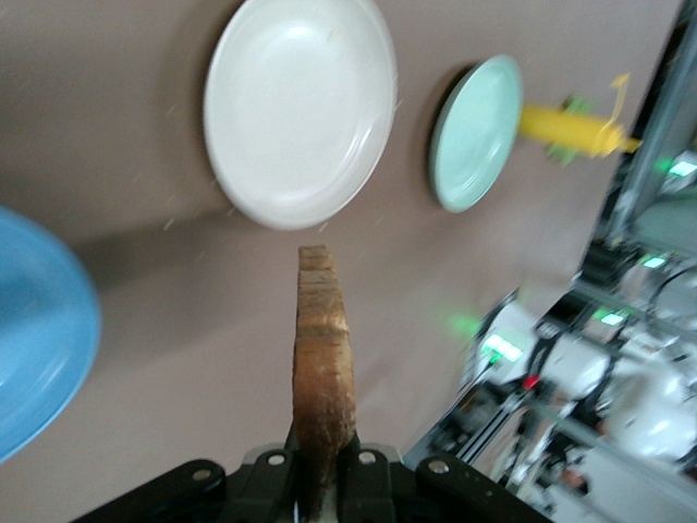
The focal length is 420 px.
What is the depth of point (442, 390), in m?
0.973
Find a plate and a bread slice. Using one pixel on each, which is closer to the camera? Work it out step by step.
Plate: at (301, 93), depth ≈ 35.8 cm
Bread slice: at (322, 360), depth ≈ 12.3 cm
Comparison: 12.3 < 35.8
Closer: bread slice
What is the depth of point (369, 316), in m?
0.600
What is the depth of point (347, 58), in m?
0.380
